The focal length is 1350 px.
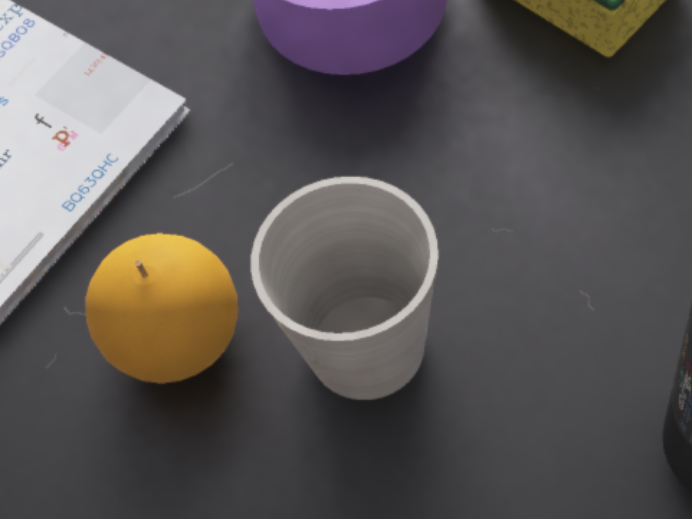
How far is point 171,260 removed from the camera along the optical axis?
0.55 metres

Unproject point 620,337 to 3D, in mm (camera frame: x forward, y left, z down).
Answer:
(567, -117, 33)

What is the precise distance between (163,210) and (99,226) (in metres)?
0.03

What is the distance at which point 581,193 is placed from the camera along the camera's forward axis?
1.982ft

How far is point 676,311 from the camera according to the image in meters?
0.57

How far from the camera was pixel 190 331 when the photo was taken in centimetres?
54.2

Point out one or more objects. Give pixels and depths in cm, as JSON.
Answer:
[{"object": "cup", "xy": [350, 282], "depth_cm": 57.7}]

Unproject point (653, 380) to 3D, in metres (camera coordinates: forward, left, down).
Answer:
(0.556, -0.128, 0.050)

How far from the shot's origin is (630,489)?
21.01 inches

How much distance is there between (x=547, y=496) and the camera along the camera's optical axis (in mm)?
537

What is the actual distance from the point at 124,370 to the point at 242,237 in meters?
0.09

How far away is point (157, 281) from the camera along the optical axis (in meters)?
0.54

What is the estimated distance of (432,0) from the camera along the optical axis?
0.64 meters
